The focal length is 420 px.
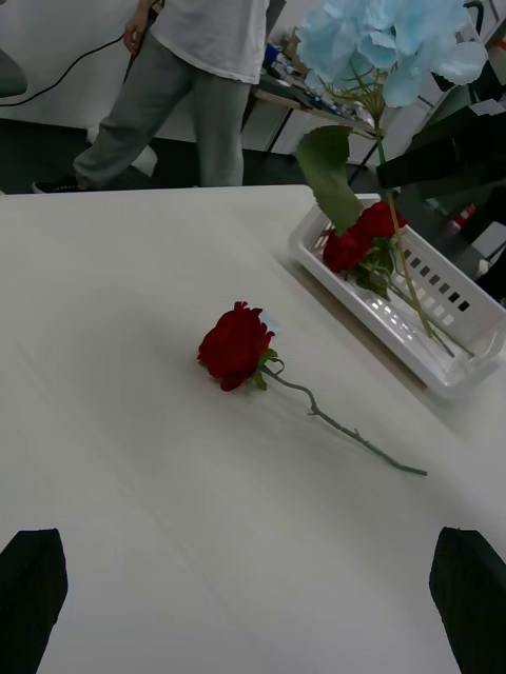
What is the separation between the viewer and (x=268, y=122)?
128.07 inches

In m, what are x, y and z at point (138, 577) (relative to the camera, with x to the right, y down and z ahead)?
(-0.076, 0.163, 0.277)

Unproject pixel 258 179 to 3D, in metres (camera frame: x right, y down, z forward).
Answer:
(0.060, -1.163, 3.036)

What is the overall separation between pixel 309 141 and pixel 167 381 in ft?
0.860

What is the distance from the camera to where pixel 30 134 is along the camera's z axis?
1896 millimetres

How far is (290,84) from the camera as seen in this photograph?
2.138 metres

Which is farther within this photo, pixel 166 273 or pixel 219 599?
pixel 166 273

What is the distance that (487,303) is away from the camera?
77.3 cm

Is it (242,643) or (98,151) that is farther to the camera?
(98,151)

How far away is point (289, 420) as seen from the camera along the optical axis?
0.450 meters

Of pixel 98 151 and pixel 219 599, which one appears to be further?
pixel 98 151

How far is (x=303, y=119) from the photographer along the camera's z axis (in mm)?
3510

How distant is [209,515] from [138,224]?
1.296ft

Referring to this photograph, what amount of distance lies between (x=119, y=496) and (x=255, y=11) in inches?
62.79

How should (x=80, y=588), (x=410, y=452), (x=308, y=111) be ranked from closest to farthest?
(x=80, y=588)
(x=410, y=452)
(x=308, y=111)

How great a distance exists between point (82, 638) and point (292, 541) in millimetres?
174

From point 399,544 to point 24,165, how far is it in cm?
195.5

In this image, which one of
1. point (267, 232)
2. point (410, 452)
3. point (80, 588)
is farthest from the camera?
point (267, 232)

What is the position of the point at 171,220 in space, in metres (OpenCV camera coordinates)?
(-0.117, -0.172, 0.609)

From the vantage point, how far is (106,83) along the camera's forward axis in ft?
6.705

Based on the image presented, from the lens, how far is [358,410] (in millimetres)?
524

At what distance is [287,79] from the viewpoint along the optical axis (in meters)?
2.184

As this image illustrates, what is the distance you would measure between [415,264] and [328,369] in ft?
1.321
